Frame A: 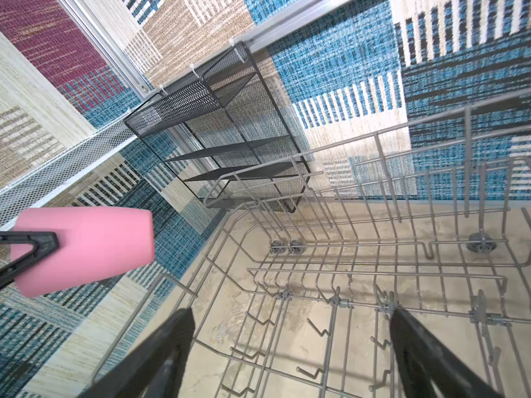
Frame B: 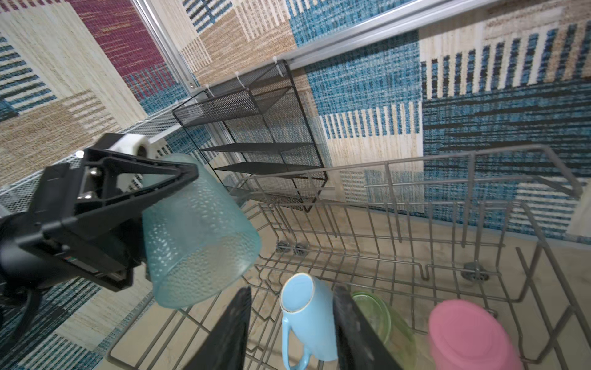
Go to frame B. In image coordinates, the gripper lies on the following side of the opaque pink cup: left.
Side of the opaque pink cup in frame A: left.
